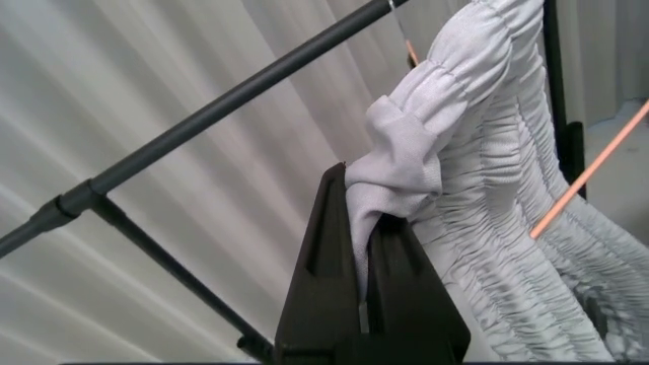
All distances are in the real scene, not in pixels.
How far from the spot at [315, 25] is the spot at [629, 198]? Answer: 132.0 centimetres
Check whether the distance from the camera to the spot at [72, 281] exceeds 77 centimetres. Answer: Yes.
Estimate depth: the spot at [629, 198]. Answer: Its depth is about 123.3 centimetres.
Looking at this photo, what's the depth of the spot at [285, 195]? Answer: Roughly 119.3 centimetres from the viewpoint.
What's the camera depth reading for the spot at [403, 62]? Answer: 111.0 centimetres from the camera.
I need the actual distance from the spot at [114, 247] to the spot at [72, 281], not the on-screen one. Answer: They're about 16.8 centimetres apart.
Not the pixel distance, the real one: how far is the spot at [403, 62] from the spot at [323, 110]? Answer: My estimate is 31.3 centimetres.
